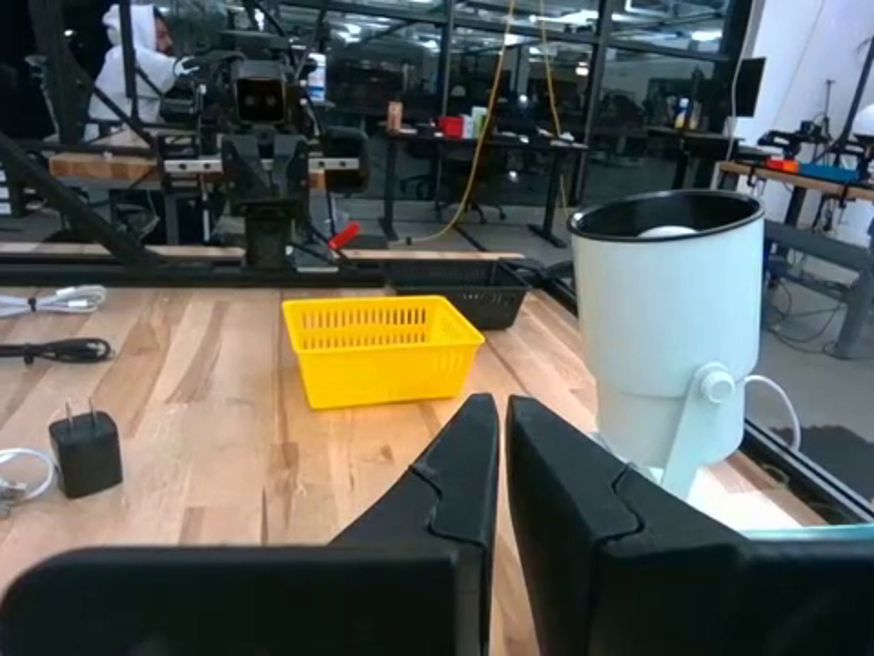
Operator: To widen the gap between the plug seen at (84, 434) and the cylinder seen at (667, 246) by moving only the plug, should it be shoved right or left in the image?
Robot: left
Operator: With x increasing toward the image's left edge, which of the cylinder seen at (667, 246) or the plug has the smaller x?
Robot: the cylinder
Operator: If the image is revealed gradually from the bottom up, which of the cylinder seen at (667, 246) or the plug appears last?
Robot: the cylinder
